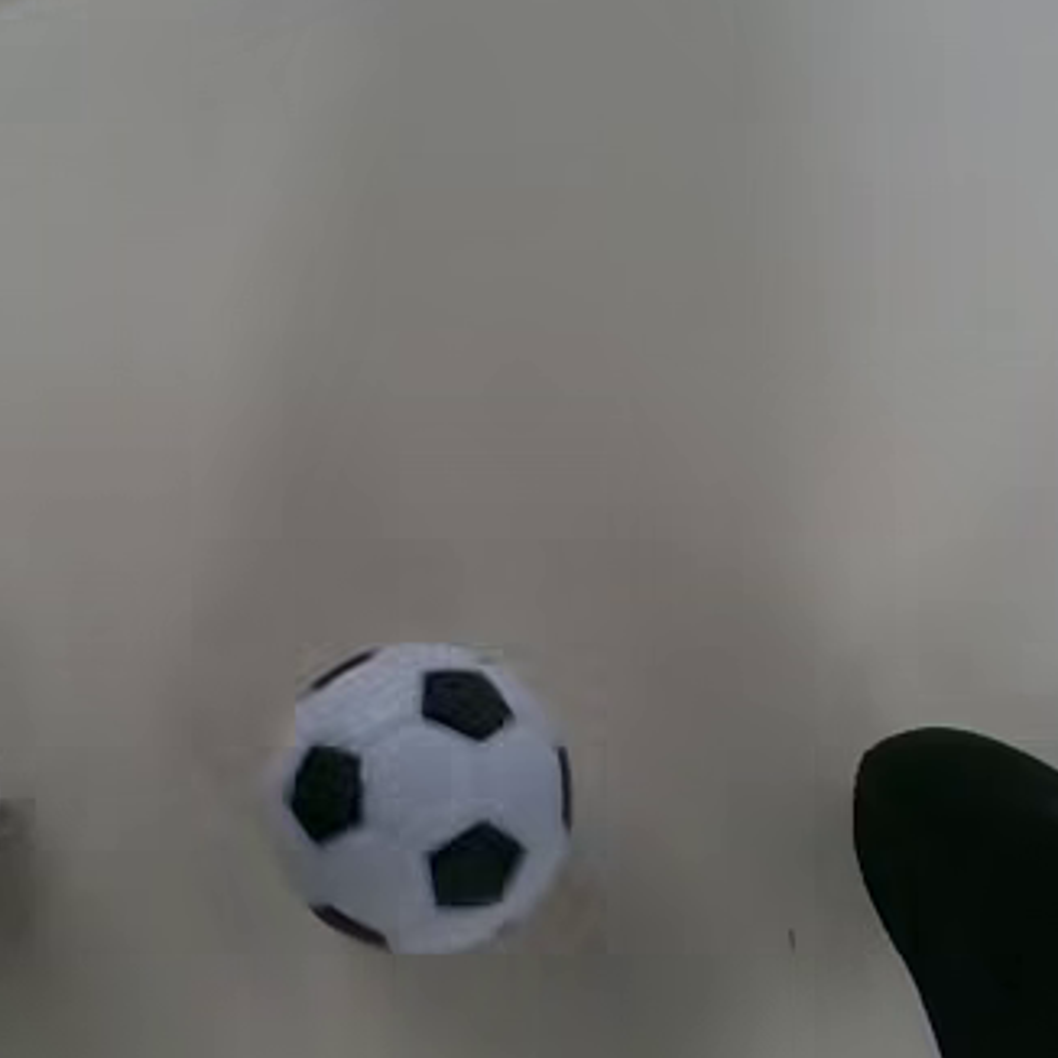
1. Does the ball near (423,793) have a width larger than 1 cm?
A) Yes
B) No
A) Yes
